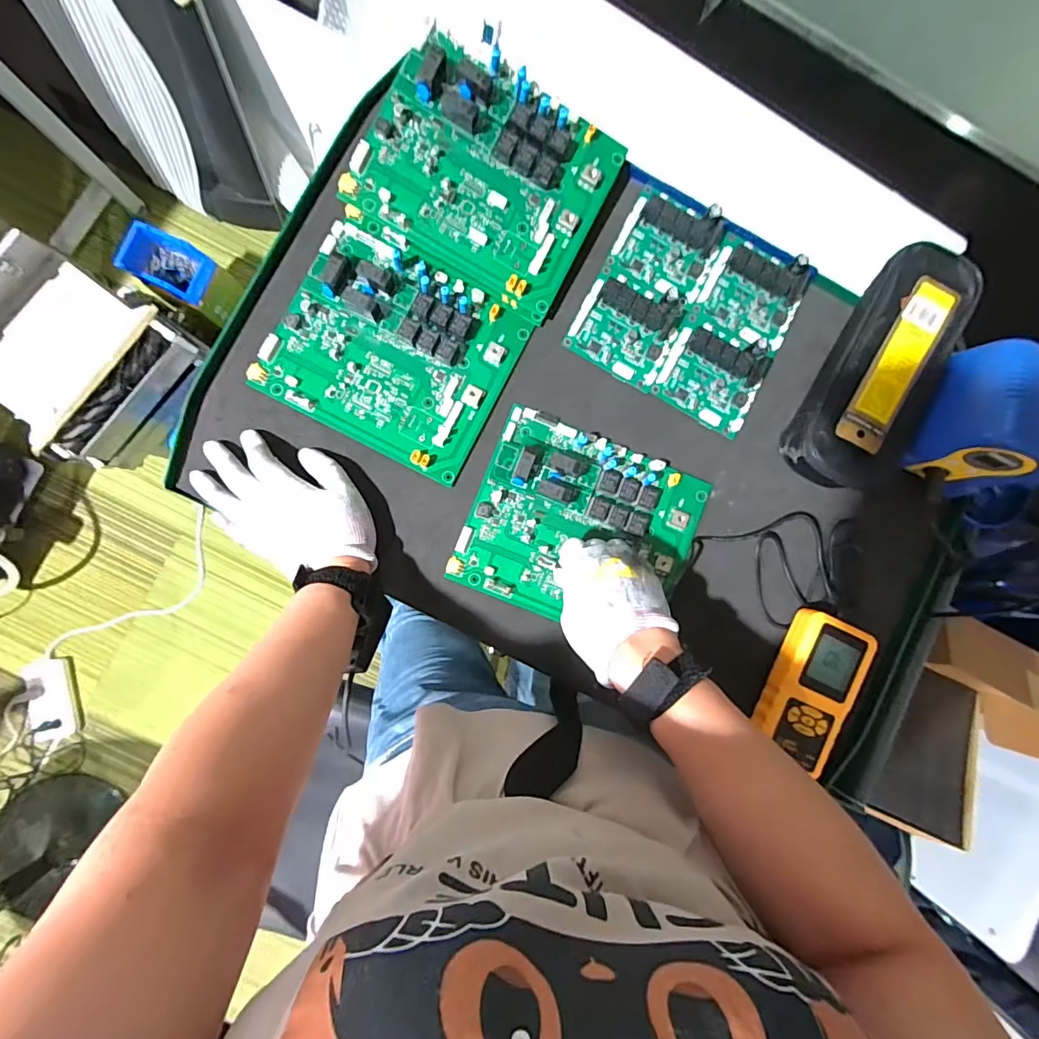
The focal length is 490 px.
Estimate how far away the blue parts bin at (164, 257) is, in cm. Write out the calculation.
Endpoints: (122, 240), (209, 285)
Physical size ≈ 20.8 cm
Size in the image = √((209 - 122)² + (285 - 240)²) = 98 px
Depth = focal length × physical size / size in the image = 490 × 20.8 / 98 = 104.0 cm
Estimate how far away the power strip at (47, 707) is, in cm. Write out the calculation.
Endpoints: (46, 657), (55, 745)
Physical size ≈ 21.8 cm
Size in the image = √((55 - 46)² + (745 - 657)²) = 88 px
Depth = focal length × physical size / size in the image = 490 × 21.8 / 88 = 121.4 cm
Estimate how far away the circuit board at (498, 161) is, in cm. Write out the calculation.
Endpoints: (376, 110), (591, 229)
Physical size ≈ 21.5 cm
Size in the image = √((591 - 376)² + (229 - 110)²) = 246 px
Depth = focal length × physical size / size in the image = 490 × 21.5 / 246 = 42.8 cm
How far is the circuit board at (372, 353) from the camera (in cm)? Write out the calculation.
Endpoints: (294, 294), (496, 399)
Physical size ≈ 20.3 cm
Size in the image = √((496 - 294)² + (399 - 294)²) = 228 px
Depth = focal length × physical size / size in the image = 490 × 20.3 / 228 = 43.6 cm
